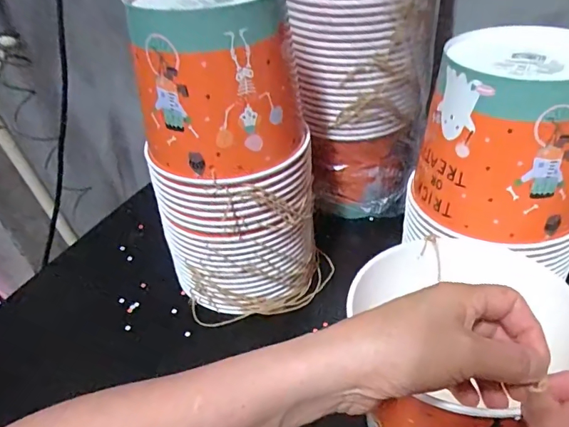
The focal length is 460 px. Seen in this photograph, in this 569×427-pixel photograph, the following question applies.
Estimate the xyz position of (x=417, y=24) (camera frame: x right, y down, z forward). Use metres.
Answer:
(0.136, -0.192, 0.482)

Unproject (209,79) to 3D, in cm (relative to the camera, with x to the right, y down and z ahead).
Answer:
(-5.8, -10.2, 36.6)

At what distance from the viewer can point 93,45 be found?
986mm

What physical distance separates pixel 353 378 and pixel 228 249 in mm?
262

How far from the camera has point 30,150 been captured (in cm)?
90.3

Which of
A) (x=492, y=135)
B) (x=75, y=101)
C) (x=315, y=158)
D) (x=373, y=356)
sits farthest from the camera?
(x=75, y=101)

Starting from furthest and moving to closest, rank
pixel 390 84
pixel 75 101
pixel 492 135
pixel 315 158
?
pixel 75 101 → pixel 315 158 → pixel 390 84 → pixel 492 135

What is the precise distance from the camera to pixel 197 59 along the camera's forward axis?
35.9 cm

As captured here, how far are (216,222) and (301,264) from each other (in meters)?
0.13

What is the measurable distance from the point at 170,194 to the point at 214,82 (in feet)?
0.40

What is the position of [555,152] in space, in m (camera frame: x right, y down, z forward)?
(0.201, -0.045, 0.340)

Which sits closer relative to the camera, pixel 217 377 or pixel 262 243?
pixel 217 377

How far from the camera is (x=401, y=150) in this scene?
22.74 inches

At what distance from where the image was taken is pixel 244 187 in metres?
0.41

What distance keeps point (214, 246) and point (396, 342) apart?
0.27 meters

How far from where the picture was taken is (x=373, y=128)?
1.797 feet

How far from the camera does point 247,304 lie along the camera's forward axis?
1.636 feet

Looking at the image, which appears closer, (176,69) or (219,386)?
(219,386)

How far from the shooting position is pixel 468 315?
24.0 cm

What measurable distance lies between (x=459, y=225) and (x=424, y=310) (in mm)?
185

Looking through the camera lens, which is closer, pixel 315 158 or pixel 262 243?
pixel 262 243

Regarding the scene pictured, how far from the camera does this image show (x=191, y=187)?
1.383ft

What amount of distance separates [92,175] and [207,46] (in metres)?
0.86
